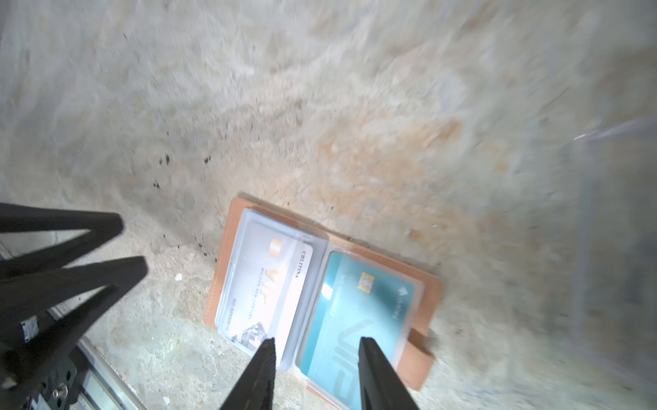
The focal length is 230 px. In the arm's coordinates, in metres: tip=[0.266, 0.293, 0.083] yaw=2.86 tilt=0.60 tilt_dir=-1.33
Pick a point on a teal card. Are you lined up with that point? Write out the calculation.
Teal card: pixel (355, 312)
Where the gripper would land if lowered straight down: (350, 303)
Error right in the picture ≈ 0.003 m
Error up in the picture ≈ -0.005 m
Picture right, in the arm's axes = (cos(yaw), sin(yaw)) = (cos(2.86), sin(2.86)) = (-0.961, 0.278)
Picture up, in the arm's axes = (-sin(yaw), cos(yaw)) = (-0.278, -0.961)
Move = error right * picture right + error up * picture up = 0.003 * (-0.961, 0.278) + (-0.005) * (-0.278, -0.961) = (-0.001, 0.006) m
New position = tip + move = (0.266, 0.293) + (-0.001, 0.006) = (0.265, 0.299) m
Length of the move = sqrt((-0.001)^2 + 0.006^2) = 0.006 m
Lined up (within 0.02 m)? 0.006 < 0.02, so yes
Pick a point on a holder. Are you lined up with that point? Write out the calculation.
Holder: pixel (430, 298)
Where the gripper would land if lowered straight down: (350, 303)
Error right in the picture ≈ 0.049 m
Error up in the picture ≈ 0.006 m
Picture right, in the arm's axes = (cos(yaw), sin(yaw)) = (cos(2.86), sin(2.86)) = (-0.961, 0.278)
Picture up, in the arm's axes = (-sin(yaw), cos(yaw)) = (-0.278, -0.961)
Move = error right * picture right + error up * picture up = 0.049 * (-0.961, 0.278) + 0.006 * (-0.278, -0.961) = (-0.049, 0.008) m
New position = tip + move = (0.266, 0.293) + (-0.049, 0.008) = (0.217, 0.301) m
Length of the move = sqrt((-0.049)^2 + 0.008^2) = 0.050 m
Lined up (within 0.02 m)? 0.050 >= 0.02, so no
